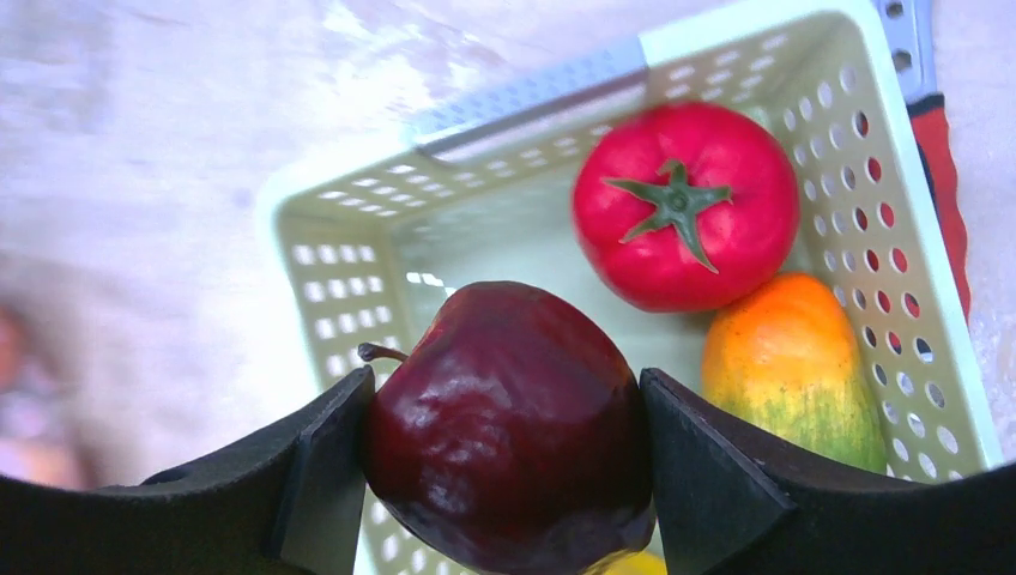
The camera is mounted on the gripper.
In standard image coordinates, where y grows downward, which of the dark red fruit at (506, 428) or the red tomato at (685, 204) has the larger y value?
A: the red tomato
B: the dark red fruit
B
If a robot sorting these two by position mixed up its rule and ordered them left-to-right instead of right-to-left, which comes first, the red tomato at (685, 204) or the dark red fruit at (506, 428)?
A: the dark red fruit
B: the red tomato
A
Printed on a clear overhead transparency and flipped over, which side of the dark red fruit at (506, 428) would the red tomato at (685, 204) show up on, right or left?
A: left
B: right
A
Suppose a cable pulls the dark red fruit at (506, 428) and the red tomato at (685, 204) toward the lens at the same speed. Does the red tomato at (685, 204) arrive first?
A: no
B: yes
A
